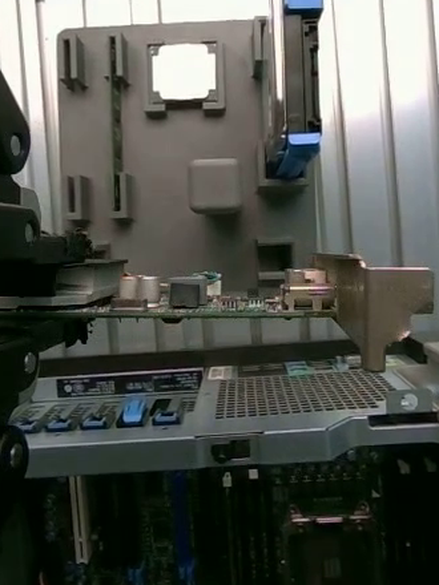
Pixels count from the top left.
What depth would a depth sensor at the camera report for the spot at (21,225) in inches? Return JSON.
{"value_in": 4.1}
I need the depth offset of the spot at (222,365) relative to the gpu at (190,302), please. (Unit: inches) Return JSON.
{"value_in": 10.5}
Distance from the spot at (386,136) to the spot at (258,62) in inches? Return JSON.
{"value_in": 4.8}
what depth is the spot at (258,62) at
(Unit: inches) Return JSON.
{"value_in": 14.9}
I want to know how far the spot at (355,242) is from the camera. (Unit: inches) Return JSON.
{"value_in": 16.8}
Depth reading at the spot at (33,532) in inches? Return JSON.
{"value_in": 16.9}
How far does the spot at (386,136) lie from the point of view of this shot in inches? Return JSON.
{"value_in": 16.5}
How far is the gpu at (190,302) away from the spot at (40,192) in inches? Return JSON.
{"value_in": 12.9}
